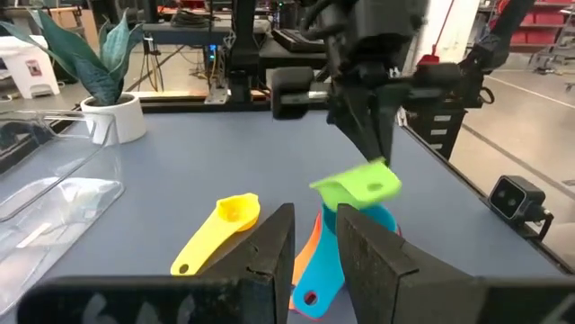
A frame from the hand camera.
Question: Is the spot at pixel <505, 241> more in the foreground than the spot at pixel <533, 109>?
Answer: Yes

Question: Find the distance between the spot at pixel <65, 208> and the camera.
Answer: 0.38 meters

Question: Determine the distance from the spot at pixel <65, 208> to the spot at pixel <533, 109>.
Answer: 4.44 meters

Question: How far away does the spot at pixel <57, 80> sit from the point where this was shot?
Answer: 3.30 meters

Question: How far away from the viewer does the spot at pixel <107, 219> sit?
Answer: 0.37 meters

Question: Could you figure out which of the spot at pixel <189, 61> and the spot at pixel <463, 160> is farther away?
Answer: The spot at pixel <189, 61>

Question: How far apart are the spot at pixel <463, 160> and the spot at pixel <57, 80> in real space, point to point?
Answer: 4.28 meters

